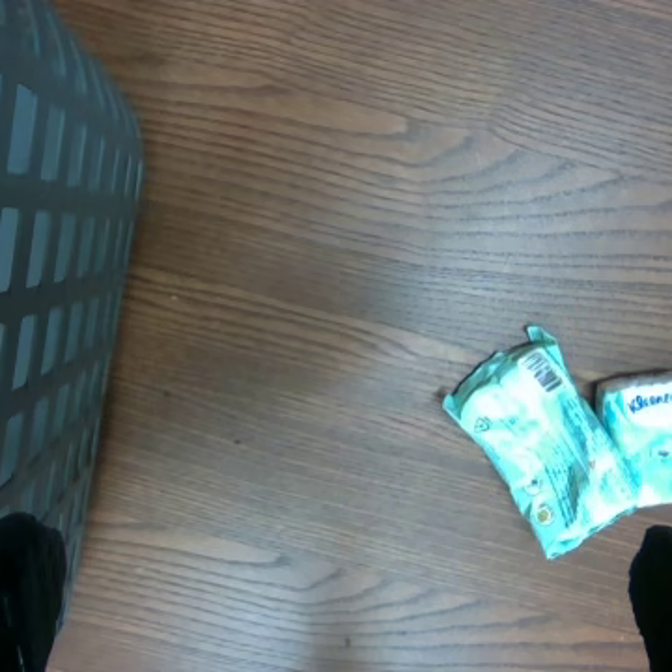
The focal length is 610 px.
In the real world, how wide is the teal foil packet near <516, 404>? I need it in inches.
Around 2.5 inches across.
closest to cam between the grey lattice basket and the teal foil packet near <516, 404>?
The nearer one is the grey lattice basket.
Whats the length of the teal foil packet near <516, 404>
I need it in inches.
Roughly 4.6 inches.
